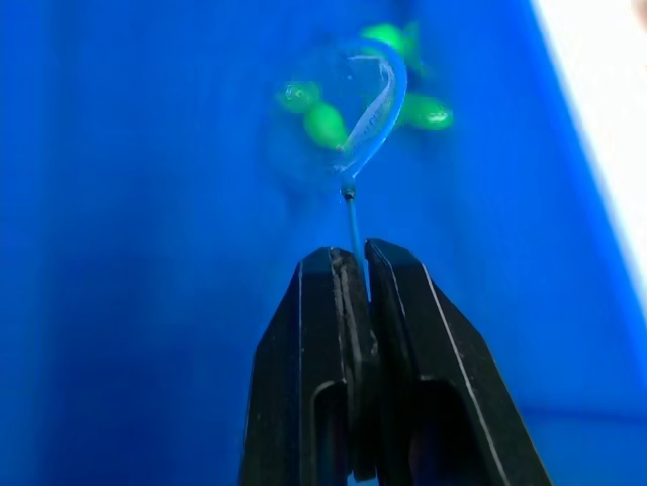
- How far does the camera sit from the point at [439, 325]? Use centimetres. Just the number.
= 6.2
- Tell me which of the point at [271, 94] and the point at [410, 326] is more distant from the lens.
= point at [271, 94]
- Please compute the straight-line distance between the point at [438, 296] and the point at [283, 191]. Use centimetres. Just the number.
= 9.1
